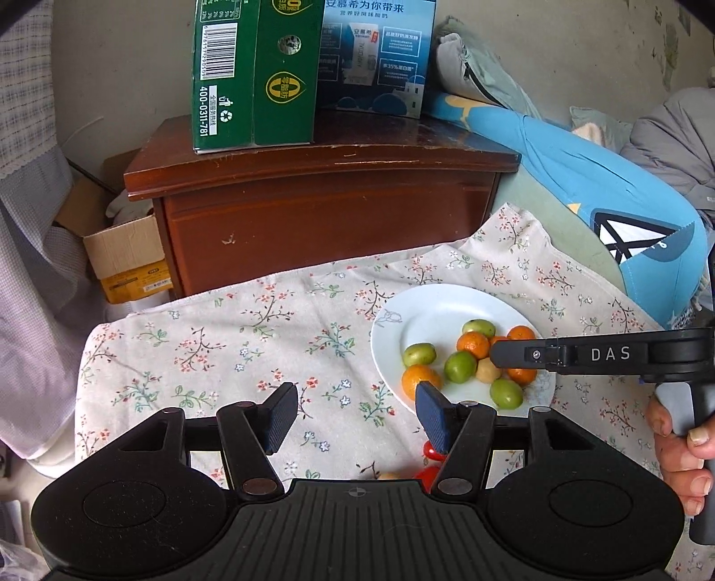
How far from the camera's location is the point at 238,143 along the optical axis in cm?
26.3

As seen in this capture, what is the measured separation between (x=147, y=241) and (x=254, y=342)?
0.243 meters

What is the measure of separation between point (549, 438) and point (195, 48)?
339mm

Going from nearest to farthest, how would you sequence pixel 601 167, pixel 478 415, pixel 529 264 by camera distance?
pixel 478 415 → pixel 601 167 → pixel 529 264

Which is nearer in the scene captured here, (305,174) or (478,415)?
(478,415)

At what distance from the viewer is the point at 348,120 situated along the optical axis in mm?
428

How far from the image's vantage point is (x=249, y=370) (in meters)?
0.300

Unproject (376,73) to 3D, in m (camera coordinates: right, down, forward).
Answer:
(0.030, -0.396, 0.460)

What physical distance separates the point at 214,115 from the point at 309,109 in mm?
87

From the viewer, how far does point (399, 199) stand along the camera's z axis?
0.392 m

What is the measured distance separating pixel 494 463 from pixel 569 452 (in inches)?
8.48

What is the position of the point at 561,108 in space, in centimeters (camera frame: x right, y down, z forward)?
(66.7, -65.8, 80.1)

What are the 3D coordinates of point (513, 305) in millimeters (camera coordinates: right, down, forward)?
(201, -4, 401)

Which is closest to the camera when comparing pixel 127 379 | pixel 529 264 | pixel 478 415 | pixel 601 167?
pixel 478 415

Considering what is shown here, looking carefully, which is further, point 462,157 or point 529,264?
point 529,264

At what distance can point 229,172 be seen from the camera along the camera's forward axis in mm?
271

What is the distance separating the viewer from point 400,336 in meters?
0.339

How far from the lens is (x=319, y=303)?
14.49 inches

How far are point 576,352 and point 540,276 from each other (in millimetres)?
320

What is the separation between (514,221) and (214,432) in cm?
44.1

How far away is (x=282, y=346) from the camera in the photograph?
32.0cm

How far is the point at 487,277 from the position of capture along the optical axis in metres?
0.450

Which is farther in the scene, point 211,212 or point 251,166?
point 211,212
